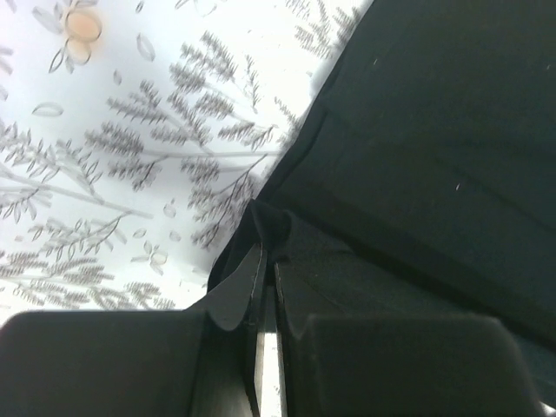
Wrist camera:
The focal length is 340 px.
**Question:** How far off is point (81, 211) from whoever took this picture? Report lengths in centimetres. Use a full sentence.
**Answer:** Point (81, 211) appears at a camera distance of 16.8 centimetres.

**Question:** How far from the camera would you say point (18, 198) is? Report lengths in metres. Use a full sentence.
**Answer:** In this image, the depth of point (18, 198) is roughly 0.161 metres.

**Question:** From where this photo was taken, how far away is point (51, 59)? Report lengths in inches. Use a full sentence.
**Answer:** Point (51, 59) is at a depth of 5.4 inches.

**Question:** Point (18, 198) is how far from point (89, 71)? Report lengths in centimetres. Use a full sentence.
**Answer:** The vector from point (89, 71) to point (18, 198) has a length of 7.1 centimetres.

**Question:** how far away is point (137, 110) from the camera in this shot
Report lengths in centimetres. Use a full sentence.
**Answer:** Point (137, 110) is at a depth of 15.2 centimetres.

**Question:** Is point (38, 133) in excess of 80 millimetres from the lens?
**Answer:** yes

